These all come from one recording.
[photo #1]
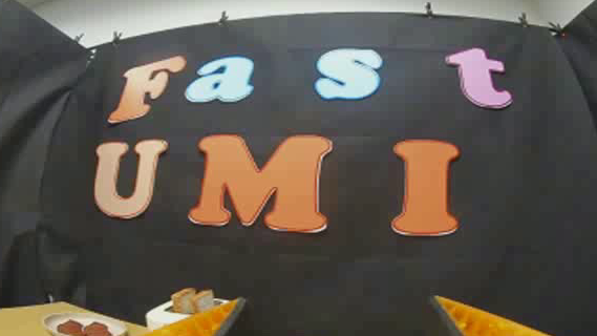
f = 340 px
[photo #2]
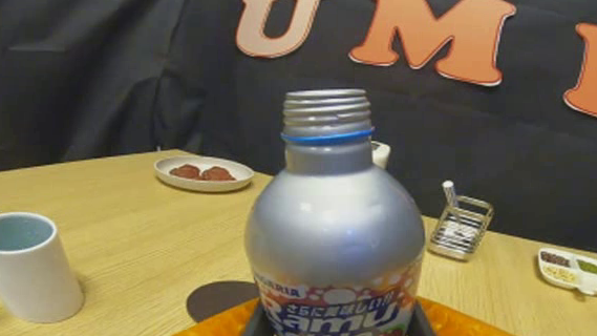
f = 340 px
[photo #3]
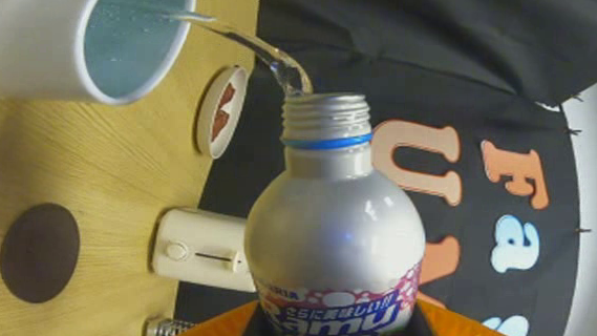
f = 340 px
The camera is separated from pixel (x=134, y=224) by 39.7 centimetres.
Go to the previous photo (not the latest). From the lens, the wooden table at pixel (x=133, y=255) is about 34.3 centimetres away.
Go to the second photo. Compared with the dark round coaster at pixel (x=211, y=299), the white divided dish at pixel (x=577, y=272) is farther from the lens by 12.9 centimetres.
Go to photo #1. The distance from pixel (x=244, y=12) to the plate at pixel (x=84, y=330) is 144.7 centimetres.
